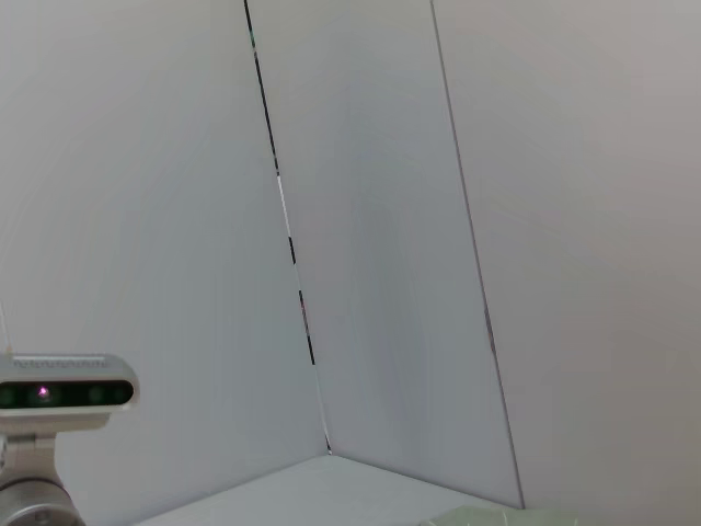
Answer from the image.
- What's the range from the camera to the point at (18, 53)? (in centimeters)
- 85cm
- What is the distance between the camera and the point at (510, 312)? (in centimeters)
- 66cm
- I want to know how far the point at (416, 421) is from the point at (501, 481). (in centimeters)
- 14cm
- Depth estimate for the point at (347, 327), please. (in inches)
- 36in
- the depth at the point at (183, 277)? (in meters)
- 0.93m
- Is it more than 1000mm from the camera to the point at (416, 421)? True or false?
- false
